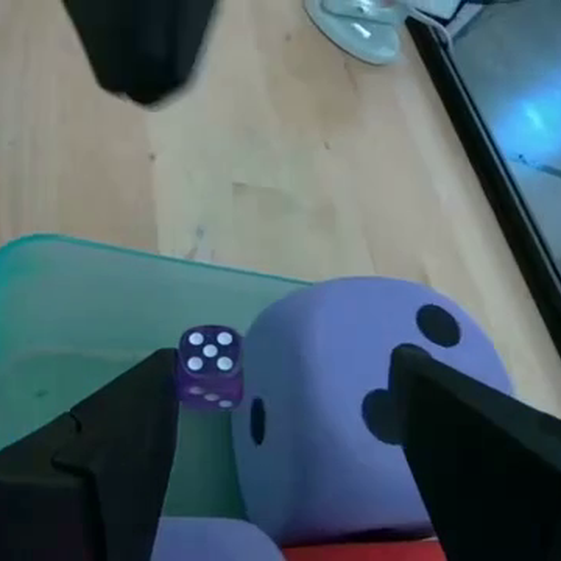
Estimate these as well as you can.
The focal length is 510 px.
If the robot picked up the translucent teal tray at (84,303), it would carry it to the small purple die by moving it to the right in the frame.
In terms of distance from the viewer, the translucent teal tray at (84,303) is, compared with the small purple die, farther.
